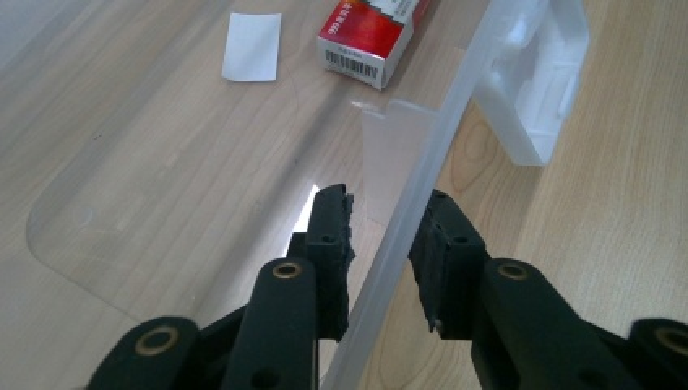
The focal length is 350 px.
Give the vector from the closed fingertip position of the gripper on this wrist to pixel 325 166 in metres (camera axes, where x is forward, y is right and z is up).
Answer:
(0.074, -0.020, 0.023)

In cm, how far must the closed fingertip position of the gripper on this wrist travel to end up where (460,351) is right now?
8.4

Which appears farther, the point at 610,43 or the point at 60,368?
the point at 610,43

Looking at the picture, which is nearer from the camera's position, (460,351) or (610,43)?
(460,351)

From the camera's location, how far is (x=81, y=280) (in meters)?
0.169

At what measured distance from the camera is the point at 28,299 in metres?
0.167

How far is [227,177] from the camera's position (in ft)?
0.614

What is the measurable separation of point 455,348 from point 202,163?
0.512ft

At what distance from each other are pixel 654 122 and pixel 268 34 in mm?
228

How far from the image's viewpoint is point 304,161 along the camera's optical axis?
18.9cm

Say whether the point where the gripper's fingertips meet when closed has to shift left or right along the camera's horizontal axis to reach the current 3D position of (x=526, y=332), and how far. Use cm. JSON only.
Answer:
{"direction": "right", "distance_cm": 1.9}

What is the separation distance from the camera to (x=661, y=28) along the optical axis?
215 millimetres

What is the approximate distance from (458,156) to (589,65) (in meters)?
0.103

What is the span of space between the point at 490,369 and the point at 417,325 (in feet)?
0.320

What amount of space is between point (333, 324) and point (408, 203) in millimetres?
32

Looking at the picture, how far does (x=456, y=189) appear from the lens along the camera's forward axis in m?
0.181

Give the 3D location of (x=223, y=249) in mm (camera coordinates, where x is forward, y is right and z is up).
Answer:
(173, -60, -27)

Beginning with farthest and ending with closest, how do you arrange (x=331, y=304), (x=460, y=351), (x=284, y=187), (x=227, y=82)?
(x=227, y=82), (x=284, y=187), (x=460, y=351), (x=331, y=304)

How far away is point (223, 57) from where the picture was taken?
0.215 m

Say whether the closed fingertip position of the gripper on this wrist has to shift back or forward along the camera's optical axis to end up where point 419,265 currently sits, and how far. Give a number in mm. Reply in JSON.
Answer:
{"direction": "back", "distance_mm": 24}

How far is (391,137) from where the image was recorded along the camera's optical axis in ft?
0.630

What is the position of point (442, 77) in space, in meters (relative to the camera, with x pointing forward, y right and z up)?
(0.206, 0.057, 0.069)

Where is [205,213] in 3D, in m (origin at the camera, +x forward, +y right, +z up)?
(0.180, -0.071, -0.009)

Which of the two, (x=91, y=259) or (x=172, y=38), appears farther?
(x=172, y=38)

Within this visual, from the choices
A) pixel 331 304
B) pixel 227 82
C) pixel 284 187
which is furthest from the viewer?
pixel 227 82

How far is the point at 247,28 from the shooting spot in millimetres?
223

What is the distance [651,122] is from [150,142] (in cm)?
27.8
